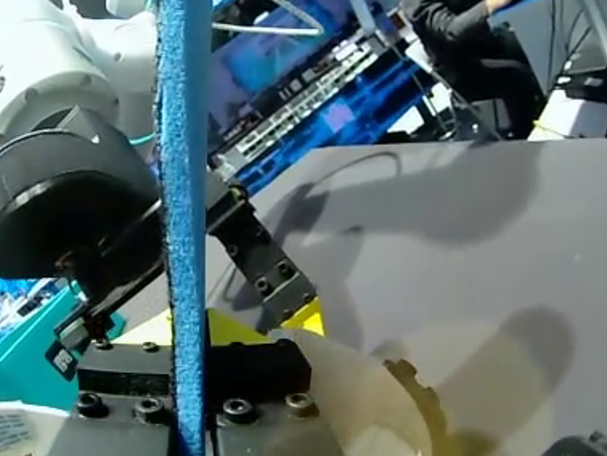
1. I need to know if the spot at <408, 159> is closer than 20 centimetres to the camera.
No
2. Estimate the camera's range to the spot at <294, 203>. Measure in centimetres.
The spot at <294, 203> sits about 65.3 centimetres away.
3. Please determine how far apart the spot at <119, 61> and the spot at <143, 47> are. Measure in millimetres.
I get 33 millimetres.
